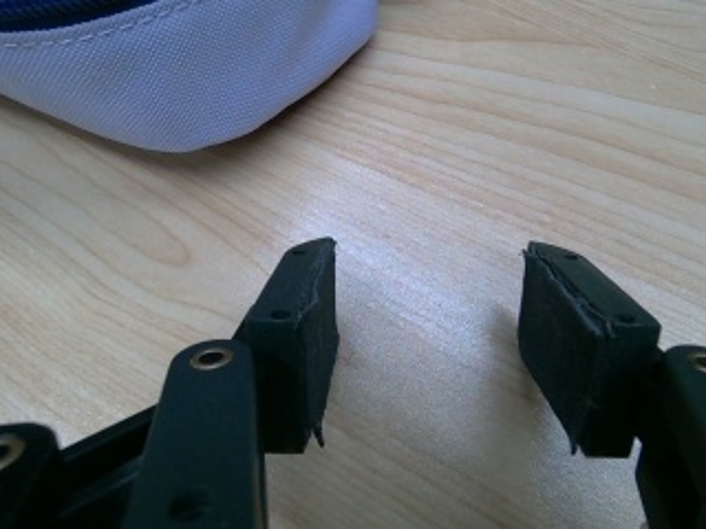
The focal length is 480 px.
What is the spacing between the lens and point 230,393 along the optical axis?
6.0cm

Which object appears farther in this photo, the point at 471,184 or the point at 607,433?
the point at 471,184

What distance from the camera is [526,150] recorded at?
13.4 cm

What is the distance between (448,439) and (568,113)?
104 mm

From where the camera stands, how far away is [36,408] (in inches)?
4.11

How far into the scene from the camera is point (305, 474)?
95mm

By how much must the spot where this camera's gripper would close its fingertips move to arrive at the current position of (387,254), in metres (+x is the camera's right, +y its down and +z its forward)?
(-0.009, -0.009, 0.008)

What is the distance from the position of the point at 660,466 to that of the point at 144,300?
0.107 m

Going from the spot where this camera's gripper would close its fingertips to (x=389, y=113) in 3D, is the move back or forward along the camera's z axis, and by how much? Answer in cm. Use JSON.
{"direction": "forward", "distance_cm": 3.3}

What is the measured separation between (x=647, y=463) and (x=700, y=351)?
17 millimetres

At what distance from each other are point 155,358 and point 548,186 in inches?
4.20

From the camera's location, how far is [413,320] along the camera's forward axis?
11.0 cm

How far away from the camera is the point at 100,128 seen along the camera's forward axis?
11.6cm

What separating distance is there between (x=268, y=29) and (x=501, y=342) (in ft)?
0.296

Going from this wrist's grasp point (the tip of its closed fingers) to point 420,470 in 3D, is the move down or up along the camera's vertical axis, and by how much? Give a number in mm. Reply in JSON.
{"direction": "down", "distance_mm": 34}

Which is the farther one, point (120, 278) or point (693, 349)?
point (120, 278)

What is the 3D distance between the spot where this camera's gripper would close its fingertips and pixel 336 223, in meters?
0.030

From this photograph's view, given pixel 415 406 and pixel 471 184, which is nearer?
pixel 415 406

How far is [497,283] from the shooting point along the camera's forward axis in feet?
0.371

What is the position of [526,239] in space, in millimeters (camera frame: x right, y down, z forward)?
(44, -6, 119)

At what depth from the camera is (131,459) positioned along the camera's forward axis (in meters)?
0.065

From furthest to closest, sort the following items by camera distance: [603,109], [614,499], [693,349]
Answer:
1. [603,109]
2. [614,499]
3. [693,349]

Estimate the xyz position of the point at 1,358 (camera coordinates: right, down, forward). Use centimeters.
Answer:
(-7.7, 2.1, 11.1)

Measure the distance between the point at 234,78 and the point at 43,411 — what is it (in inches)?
3.26

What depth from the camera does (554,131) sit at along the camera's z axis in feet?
0.449

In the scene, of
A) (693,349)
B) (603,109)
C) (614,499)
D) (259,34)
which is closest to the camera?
(693,349)

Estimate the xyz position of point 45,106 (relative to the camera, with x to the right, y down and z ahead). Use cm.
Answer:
(-6.9, -3.6, 11.3)
